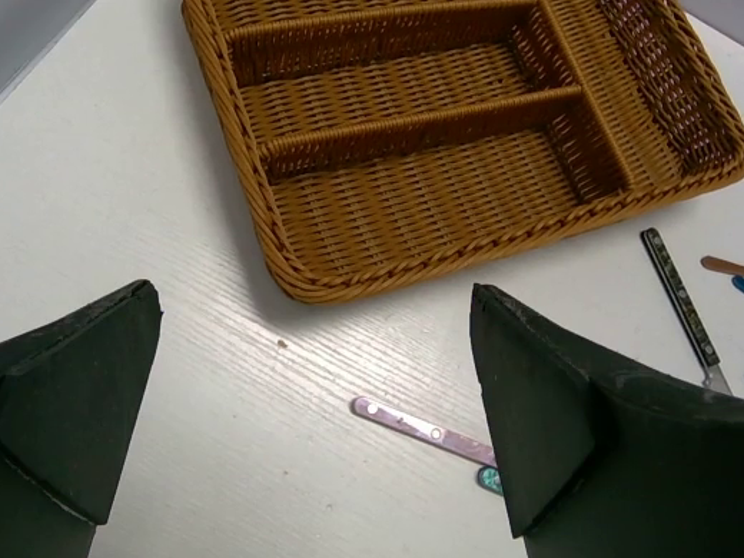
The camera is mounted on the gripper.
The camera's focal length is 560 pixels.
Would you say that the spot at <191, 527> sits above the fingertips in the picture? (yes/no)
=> no
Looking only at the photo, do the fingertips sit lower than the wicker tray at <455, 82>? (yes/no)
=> yes
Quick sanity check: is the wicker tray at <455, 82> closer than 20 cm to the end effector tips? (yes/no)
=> no
